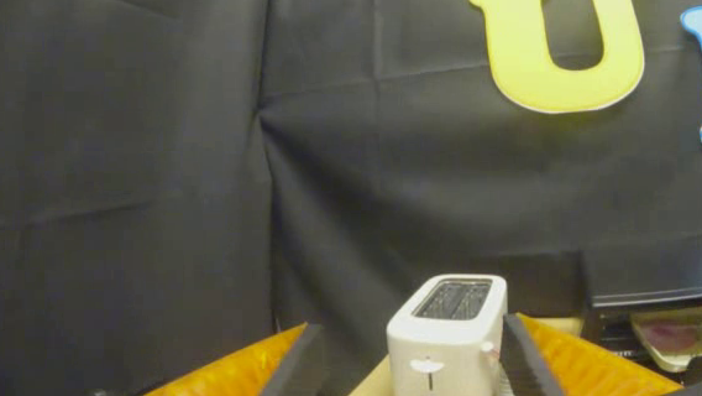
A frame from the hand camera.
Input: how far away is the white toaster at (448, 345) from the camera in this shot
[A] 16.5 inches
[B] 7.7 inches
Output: A
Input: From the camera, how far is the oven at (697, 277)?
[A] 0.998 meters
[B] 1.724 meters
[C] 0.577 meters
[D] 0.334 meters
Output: D
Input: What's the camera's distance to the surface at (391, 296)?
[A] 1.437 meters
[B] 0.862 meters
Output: B
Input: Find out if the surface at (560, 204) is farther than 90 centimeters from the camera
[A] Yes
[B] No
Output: B
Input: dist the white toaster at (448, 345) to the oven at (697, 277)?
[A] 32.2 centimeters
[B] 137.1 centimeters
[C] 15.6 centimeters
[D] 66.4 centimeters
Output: A
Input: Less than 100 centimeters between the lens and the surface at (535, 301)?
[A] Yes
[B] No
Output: A
